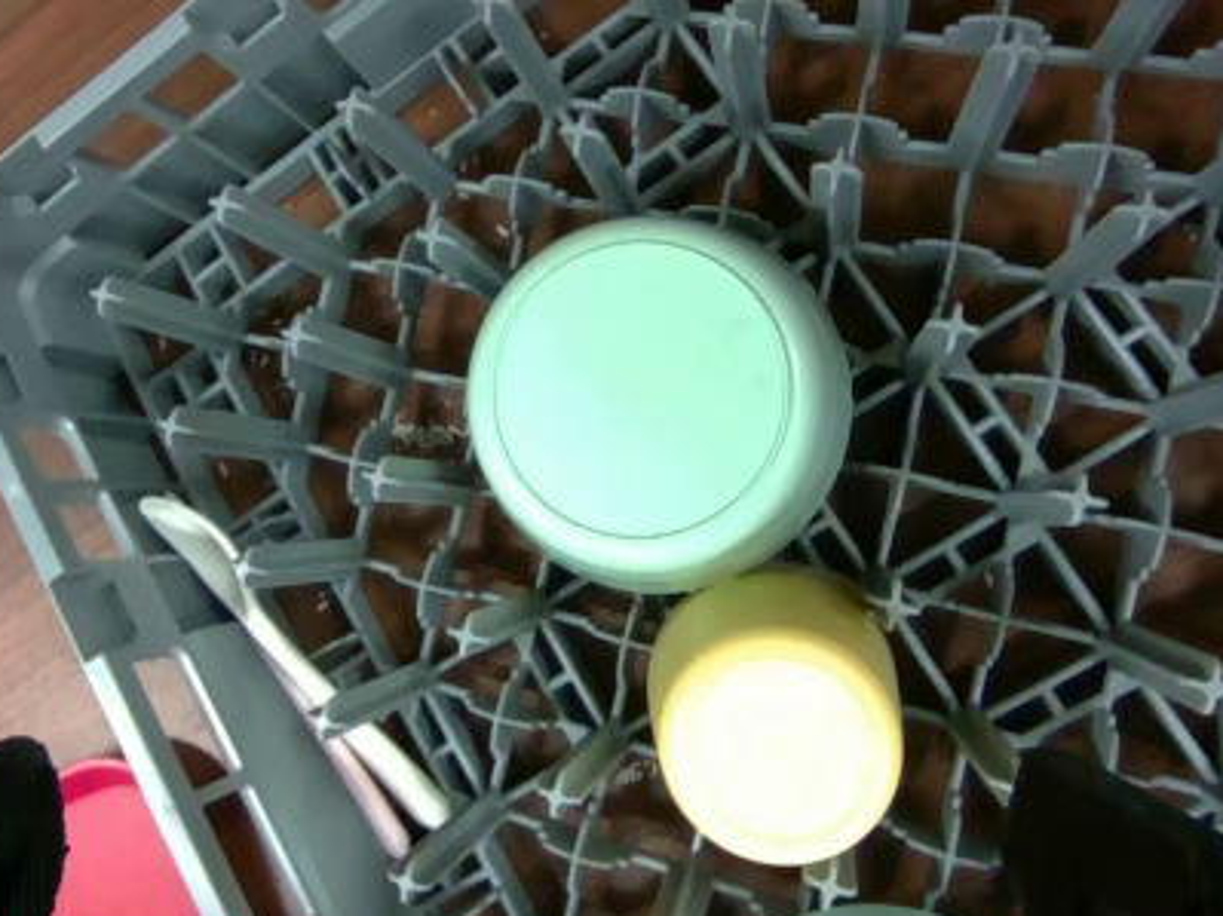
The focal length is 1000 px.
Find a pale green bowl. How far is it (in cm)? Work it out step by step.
Location: (657, 405)
Opposite edges: (467, 405), (850, 405)
Size in pixels = 850 − 467 = 383 px
True size ≈ 10.8 cm
Distance from the camera = focal length × true size / size in pixels = 1000 × 10.8 / 383 = 28.2 cm
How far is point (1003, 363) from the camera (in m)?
0.331
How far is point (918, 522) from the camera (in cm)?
33.1
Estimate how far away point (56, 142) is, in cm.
33.6
